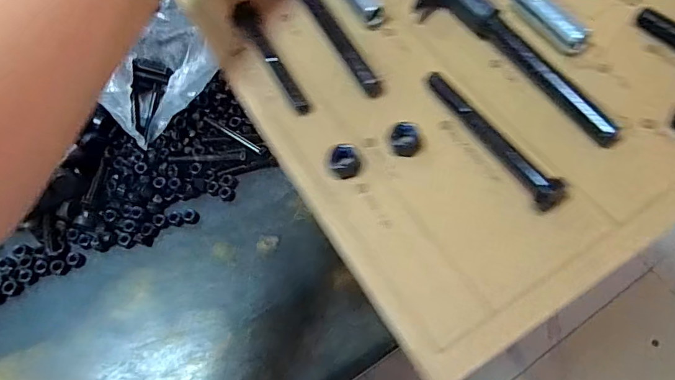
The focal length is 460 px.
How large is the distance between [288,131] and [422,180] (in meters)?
0.077

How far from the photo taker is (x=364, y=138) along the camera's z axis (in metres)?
0.238

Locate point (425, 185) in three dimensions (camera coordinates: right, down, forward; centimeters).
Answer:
(4.3, -0.2, 22.3)

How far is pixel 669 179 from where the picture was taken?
0.664ft

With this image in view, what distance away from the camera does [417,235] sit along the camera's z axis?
0.212 m

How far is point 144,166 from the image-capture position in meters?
0.540

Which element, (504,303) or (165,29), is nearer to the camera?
(504,303)

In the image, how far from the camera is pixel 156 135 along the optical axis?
0.557 m

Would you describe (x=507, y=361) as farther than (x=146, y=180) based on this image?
Yes

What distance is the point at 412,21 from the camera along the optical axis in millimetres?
266

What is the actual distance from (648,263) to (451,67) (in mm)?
1249

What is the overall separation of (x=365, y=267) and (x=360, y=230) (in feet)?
0.060

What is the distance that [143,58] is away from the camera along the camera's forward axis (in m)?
0.578

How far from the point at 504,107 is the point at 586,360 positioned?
1.109 metres

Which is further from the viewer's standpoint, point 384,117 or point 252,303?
point 252,303

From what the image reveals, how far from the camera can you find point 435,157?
9.00 inches

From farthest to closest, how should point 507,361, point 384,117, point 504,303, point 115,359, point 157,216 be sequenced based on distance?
point 507,361 > point 157,216 > point 115,359 > point 384,117 > point 504,303

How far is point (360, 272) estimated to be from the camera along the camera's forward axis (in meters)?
0.209

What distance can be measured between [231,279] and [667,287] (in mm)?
1222

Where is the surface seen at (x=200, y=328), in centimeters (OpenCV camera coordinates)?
(-14.4, 14.6, 47.9)

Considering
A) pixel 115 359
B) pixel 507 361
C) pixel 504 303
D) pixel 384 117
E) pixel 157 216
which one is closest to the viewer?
pixel 504 303

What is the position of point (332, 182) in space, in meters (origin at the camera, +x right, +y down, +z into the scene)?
(-0.002, -0.004, 0.230)

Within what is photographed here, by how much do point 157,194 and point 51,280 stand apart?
0.143 meters
